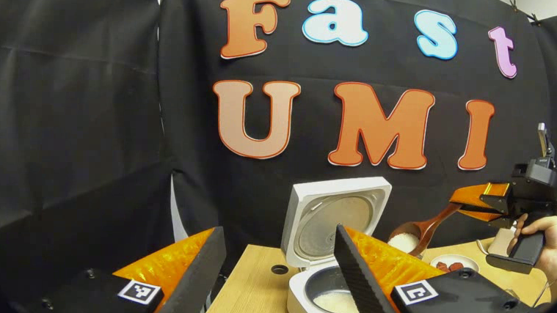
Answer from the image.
the point at (416, 77) vs the wooden spoon at (420, 233) depth delta (mm) = 319
the point at (237, 248) range from camera (mm) = 983
deeper object, the point at (307, 257) vs the point at (249, 100) = point at (249, 100)
deeper object, the point at (213, 25) vs the point at (454, 202) = point at (213, 25)
the point at (316, 107) distance to camera (mm) = 747
direct distance the point at (316, 107)–the wooden spoon at (420, 233) (mm) = 544
